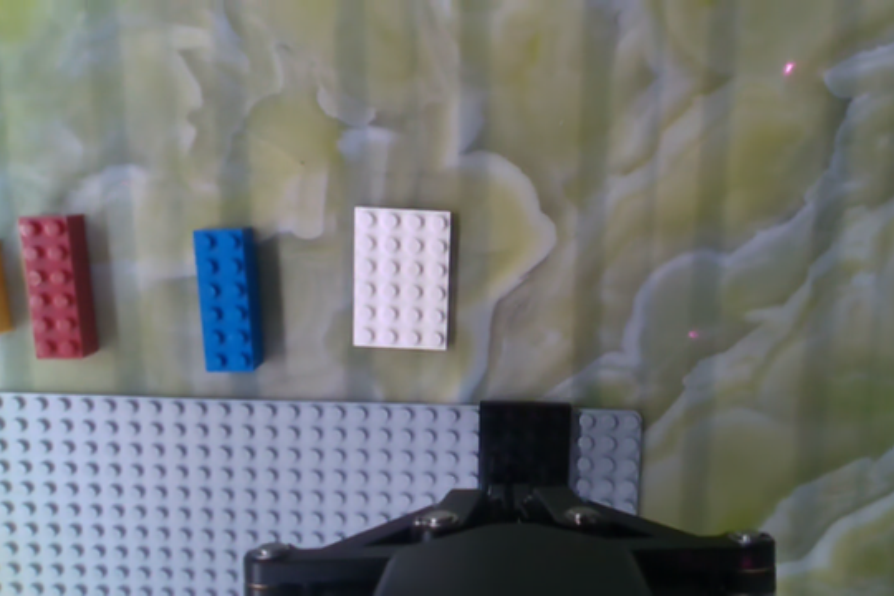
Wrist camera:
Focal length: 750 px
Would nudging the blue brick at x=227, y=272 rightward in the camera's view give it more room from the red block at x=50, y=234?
Yes
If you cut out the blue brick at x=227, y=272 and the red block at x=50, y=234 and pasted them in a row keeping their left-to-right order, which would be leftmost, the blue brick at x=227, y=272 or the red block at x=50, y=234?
The red block
